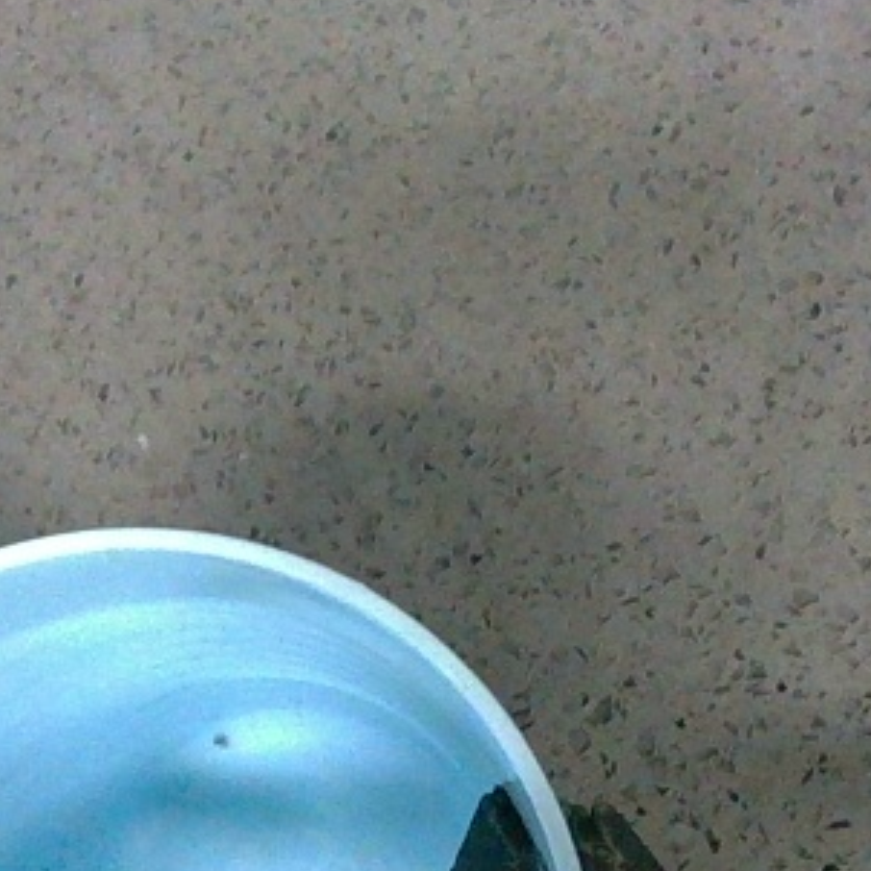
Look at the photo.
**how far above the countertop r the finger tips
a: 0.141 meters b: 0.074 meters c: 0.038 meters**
b

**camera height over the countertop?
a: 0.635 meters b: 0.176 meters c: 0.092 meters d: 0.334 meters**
b

